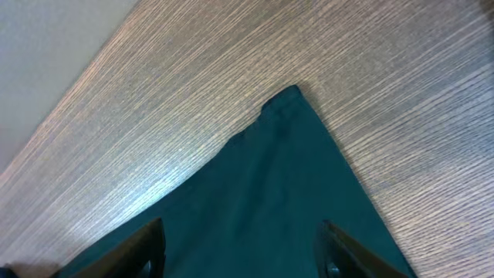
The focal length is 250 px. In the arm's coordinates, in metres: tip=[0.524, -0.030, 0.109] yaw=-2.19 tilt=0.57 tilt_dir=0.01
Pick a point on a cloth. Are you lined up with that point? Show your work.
Cloth: pixel (242, 215)
Spot straight below the gripper: (295, 184)
Error right in the picture ≈ -0.047 m
Error up in the picture ≈ -0.029 m
Picture right, in the arm's axes = (cos(yaw), sin(yaw)) = (cos(-2.19), sin(-2.19)) = (-0.580, -0.814)
Picture up, in the arm's axes = (-sin(yaw), cos(yaw)) = (0.814, -0.580)
Move = error right × picture right + error up × picture up = -0.047 × (-0.580, -0.814) + (-0.029) × (0.814, -0.580) = (0.004, 0.055) m
New position = tip + move = (0.524, -0.030) + (0.004, 0.055) = (0.528, 0.025) m
Distance to move = √(0.004² + 0.055²) = 0.055 m
Lined up (within 0.02 m)? 0.055 ≥ 0.02, so no
